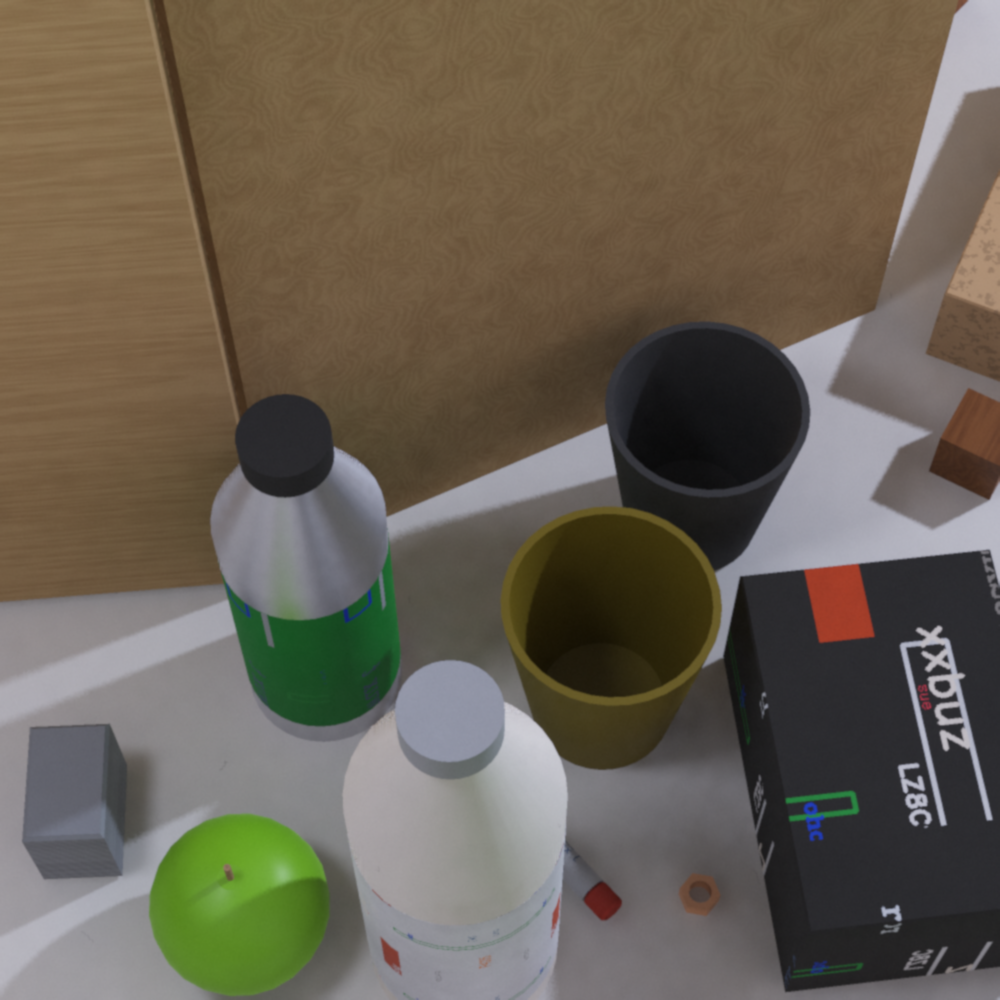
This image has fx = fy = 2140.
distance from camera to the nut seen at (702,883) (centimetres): 77.4
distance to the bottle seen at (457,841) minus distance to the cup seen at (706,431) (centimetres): -23.5
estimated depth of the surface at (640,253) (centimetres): 77.4
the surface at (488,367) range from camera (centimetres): 79.1
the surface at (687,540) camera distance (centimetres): 74.8
